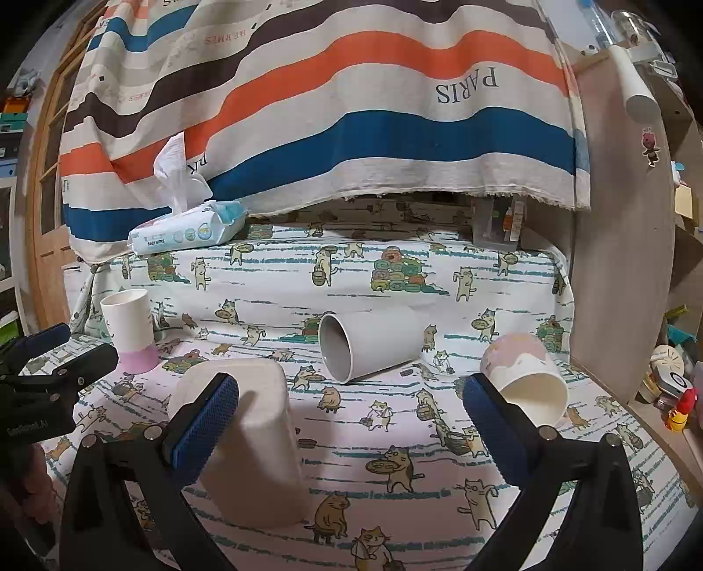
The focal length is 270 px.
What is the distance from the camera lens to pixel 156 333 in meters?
0.403

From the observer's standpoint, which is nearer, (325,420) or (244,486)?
(244,486)

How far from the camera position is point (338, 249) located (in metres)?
0.361

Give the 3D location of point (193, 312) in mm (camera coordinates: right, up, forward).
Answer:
(-258, -26, 386)

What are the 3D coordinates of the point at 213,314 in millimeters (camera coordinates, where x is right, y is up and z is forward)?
(-216, -28, 383)

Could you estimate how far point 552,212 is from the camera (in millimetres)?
366

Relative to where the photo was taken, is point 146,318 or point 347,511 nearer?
point 347,511

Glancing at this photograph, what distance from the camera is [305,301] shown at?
0.368 m

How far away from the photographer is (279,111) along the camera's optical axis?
0.335 metres

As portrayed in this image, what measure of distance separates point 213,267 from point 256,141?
0.698ft

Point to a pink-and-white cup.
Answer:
(525, 380)

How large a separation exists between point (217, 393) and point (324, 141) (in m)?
0.360

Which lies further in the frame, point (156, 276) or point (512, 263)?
point (156, 276)

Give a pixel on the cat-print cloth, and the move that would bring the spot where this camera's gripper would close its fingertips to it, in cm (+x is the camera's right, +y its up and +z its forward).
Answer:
[396, 475], offset (3.4, -10.3, 4.6)

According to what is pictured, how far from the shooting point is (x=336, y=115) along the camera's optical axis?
301mm

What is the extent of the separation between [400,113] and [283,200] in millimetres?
227

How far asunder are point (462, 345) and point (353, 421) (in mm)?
224

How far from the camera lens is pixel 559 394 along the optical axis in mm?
177

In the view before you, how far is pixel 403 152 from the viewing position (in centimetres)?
30.3

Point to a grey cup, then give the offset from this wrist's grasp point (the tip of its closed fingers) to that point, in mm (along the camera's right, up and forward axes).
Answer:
[367, 345], offset (15, -15, 152)

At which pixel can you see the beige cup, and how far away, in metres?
(250, 444), 0.106 metres
